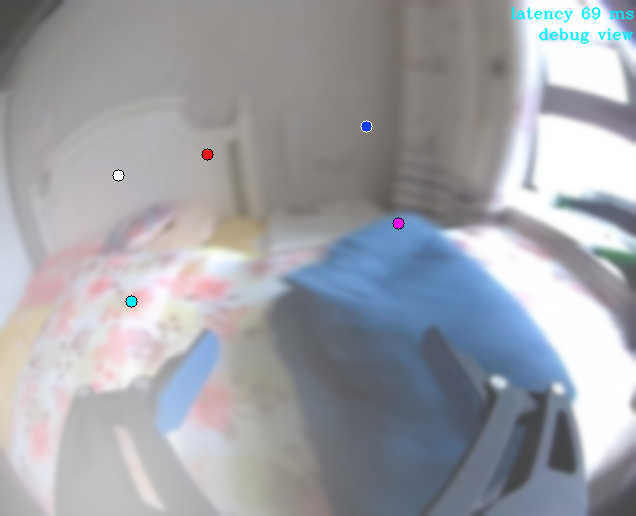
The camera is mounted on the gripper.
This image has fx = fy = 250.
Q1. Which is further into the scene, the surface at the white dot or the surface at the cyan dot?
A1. the surface at the white dot

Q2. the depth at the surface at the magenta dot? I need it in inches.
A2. 12.0 inches

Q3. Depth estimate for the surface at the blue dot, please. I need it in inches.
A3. 40.7 inches

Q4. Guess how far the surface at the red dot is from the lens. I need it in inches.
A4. 36.5 inches

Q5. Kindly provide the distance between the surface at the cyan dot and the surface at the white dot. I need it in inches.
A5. 39.2 inches

